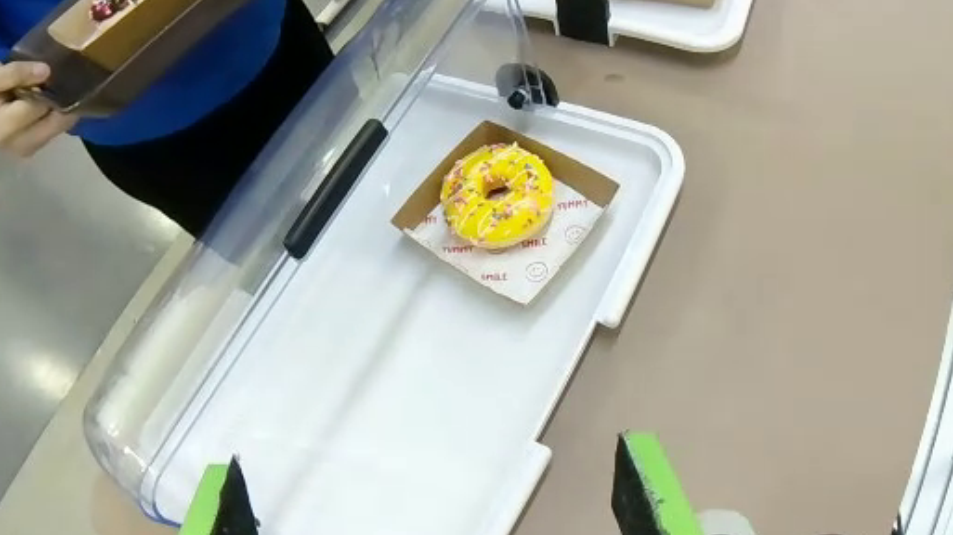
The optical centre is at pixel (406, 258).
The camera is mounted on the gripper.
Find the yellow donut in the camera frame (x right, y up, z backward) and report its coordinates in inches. (2.9, 2.1, -21.6)
